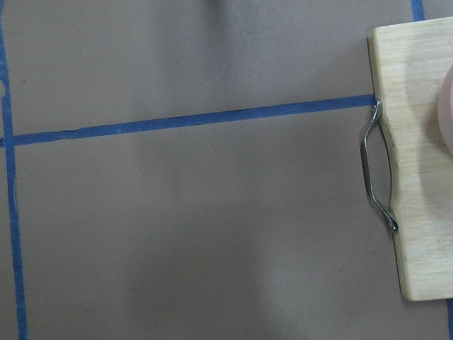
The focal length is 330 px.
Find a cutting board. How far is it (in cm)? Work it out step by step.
Position in the image: (411, 54)
Edge pixels: (410, 23), (410, 299)
Apparent size = 299 − 23 = 276 px
Actual size ≈ 24.0 cm
Depth = focal length × actual size / apparent size = 330 × 24.0 / 276 = 28.7 cm
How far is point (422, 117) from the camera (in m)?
0.282
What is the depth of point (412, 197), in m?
0.281
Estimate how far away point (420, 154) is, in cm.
28.1
